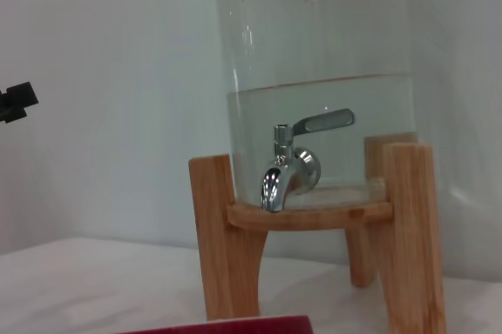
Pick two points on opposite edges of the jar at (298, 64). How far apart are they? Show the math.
Physical size ≈ 14.3 cm
Opposite edges: (225, 68), (408, 60)
Size in pixels = √((408 - 225)² + (68 - 60)²) = 183 px
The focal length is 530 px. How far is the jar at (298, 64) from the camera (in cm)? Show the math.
Depth = focal length × physical size / size in pixels = 530 × 14.3 / 183 = 41.4 cm
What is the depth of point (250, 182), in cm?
40.4
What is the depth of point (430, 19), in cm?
49.5
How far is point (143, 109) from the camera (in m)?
0.75
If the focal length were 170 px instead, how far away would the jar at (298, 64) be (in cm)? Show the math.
Depth = focal length × physical size / size in pixels = 170 × 14.3 / 183 = 13.3 cm
